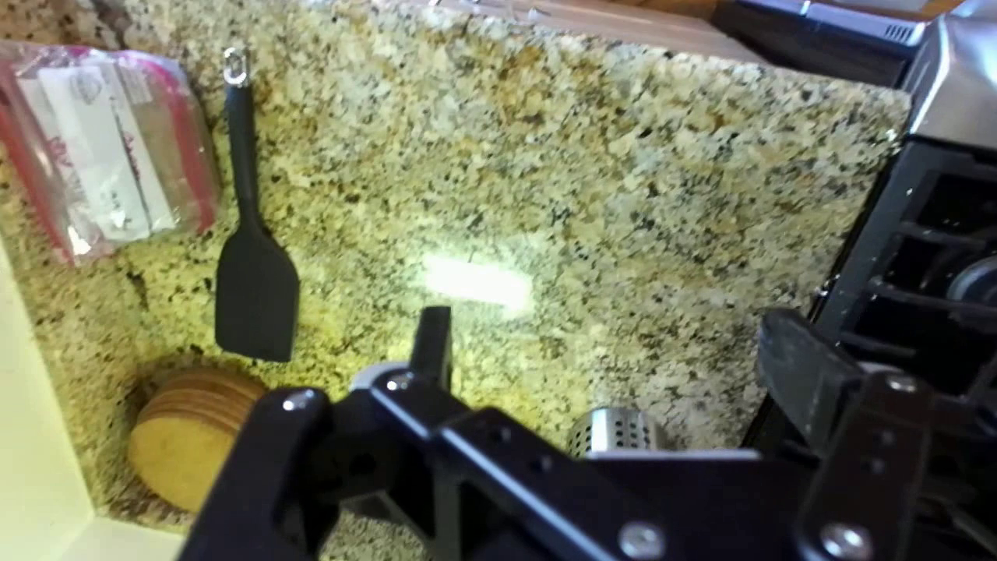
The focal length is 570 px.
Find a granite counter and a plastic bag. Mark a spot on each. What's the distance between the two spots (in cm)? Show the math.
Granite counter: at (583, 171), depth ≈ 52.6 cm
Plastic bag: at (109, 147), depth ≈ 49.8 cm
Difference across the image ≈ 41.8 cm
Depth difference = 52.6 - 49.8 = 2.8 cm
Distance = √(difference across the image² + depth difference²) = √(41.8² + 2.8²) = 41.9 cm
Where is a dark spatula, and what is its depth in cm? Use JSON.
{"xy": [257, 296], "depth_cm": 63.7}
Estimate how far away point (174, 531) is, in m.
0.724
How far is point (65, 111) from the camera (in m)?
0.475
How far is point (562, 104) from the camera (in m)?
0.499
